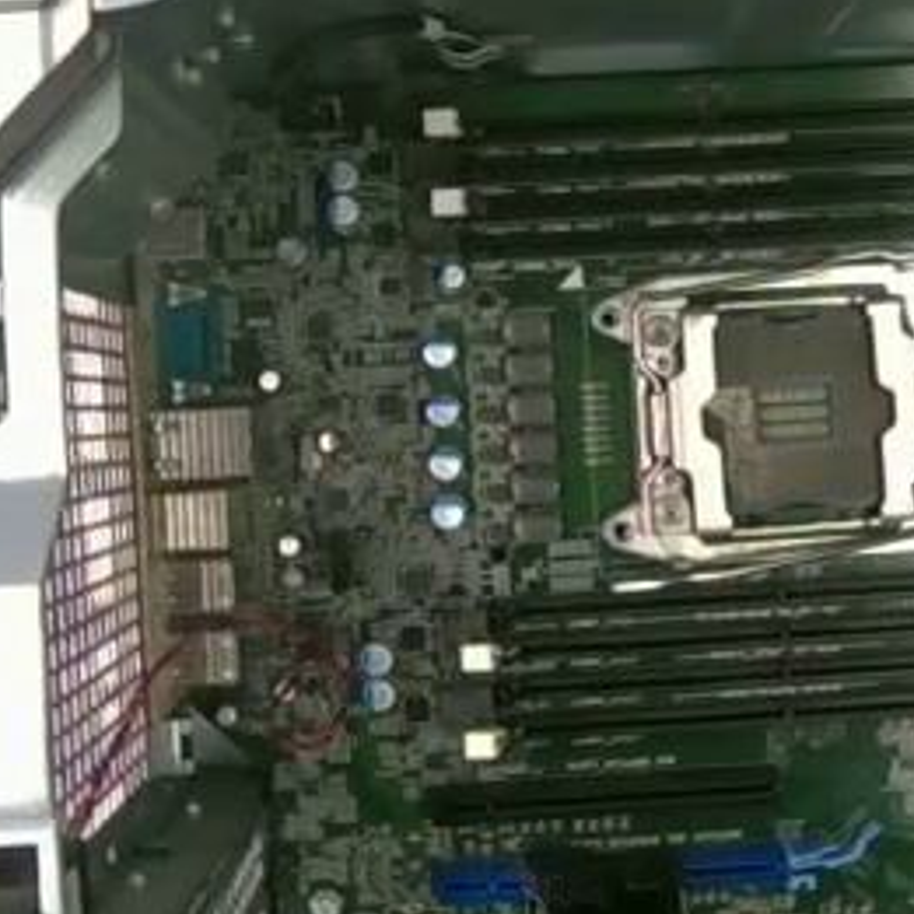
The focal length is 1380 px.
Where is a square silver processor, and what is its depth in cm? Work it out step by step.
Position in the image: (796, 390)
Endpoints: (780, 273), (798, 549)
Apparent span = sqrt((798 - 780)^2 + (549 - 273)^2) = 277 px
Physical span ≈ 7.2 cm
Depth = focal length * physical span / apparent span = 1380 * 7.2 / 277 = 35.9 cm
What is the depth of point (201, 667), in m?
0.340
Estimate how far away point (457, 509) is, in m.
0.352
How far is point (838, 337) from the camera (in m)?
0.362
